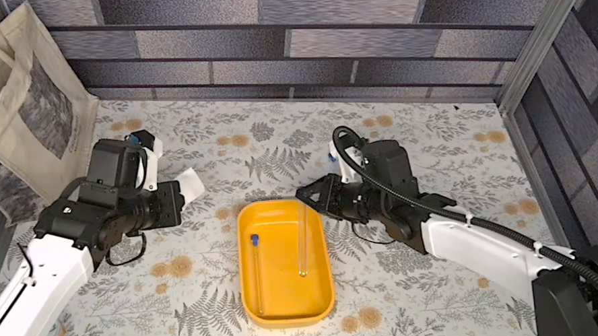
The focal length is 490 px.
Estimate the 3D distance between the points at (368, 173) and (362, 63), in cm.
53.9
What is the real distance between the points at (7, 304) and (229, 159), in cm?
69.2
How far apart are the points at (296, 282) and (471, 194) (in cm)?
44.6
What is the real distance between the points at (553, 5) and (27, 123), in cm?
110.5
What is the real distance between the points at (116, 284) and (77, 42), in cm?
56.5
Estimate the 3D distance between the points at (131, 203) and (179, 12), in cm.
56.5
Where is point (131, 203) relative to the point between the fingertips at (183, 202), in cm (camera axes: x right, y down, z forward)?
-4.9, -1.7, -15.4
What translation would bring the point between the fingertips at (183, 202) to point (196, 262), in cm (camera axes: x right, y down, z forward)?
0.5, 13.5, 15.0
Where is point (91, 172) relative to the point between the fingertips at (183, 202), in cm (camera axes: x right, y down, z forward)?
-8.7, -6.1, -20.7
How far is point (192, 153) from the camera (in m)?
1.13
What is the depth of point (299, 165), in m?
1.11
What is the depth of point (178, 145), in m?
1.15
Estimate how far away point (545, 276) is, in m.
0.49
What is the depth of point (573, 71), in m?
1.02
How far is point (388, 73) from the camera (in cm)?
121.8
